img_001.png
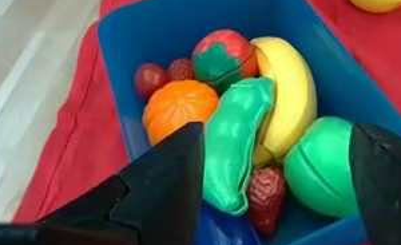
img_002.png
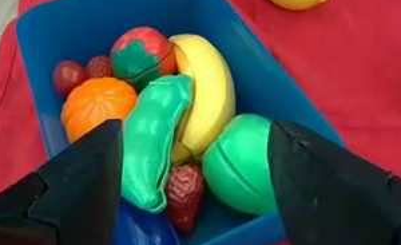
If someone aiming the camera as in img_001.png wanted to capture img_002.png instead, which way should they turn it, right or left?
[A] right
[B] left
A

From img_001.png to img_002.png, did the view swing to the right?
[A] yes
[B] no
A

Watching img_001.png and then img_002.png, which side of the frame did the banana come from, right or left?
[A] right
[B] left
A

